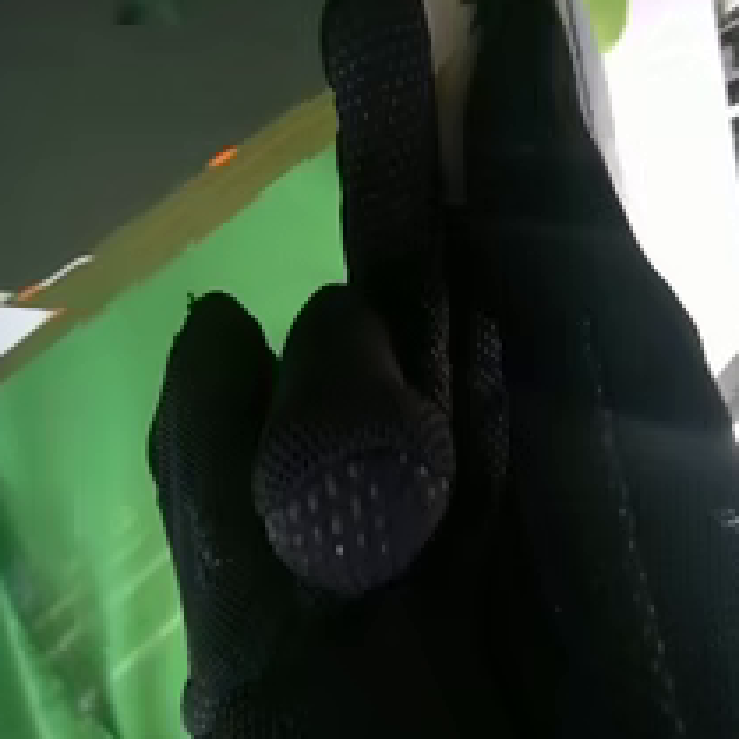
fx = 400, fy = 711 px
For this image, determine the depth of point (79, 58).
6.7 inches.

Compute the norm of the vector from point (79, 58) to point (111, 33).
0.6 inches.

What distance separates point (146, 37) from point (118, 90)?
0.9 inches.

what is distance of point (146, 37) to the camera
7.1 inches.

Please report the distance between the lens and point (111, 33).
6.7 inches.

